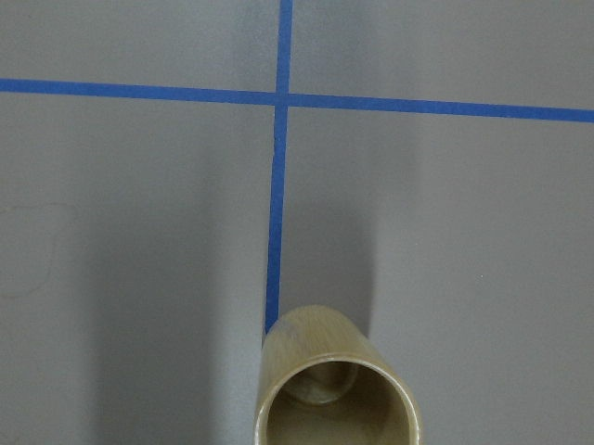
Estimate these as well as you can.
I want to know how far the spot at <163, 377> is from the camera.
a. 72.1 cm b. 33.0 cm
b
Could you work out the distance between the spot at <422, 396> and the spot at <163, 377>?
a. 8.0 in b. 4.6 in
a
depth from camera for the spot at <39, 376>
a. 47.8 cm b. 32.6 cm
b
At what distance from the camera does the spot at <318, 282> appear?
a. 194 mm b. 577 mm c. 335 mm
c
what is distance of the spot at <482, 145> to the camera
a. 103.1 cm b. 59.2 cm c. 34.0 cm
c
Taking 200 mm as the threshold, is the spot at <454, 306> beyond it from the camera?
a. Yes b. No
a
